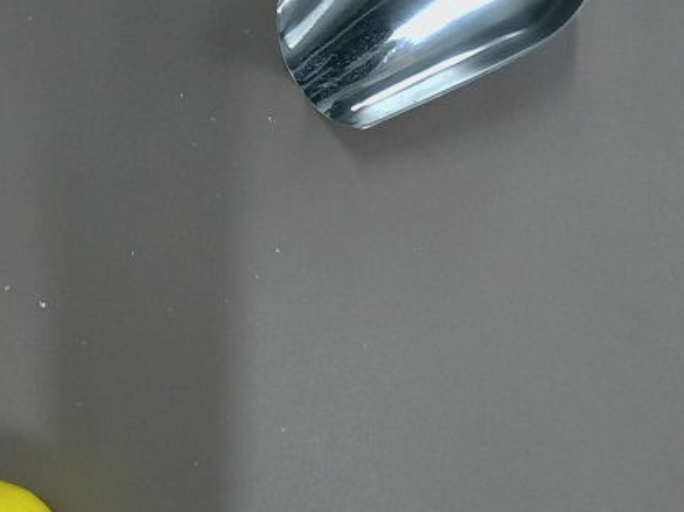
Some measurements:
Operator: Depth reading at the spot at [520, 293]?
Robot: about 14.6 inches
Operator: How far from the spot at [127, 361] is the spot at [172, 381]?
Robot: about 0.9 inches
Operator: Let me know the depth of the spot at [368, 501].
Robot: about 15.1 inches
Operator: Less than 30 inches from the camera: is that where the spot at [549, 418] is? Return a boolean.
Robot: true
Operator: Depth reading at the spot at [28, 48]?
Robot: about 14.2 inches
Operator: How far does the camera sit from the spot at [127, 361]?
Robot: about 14.8 inches
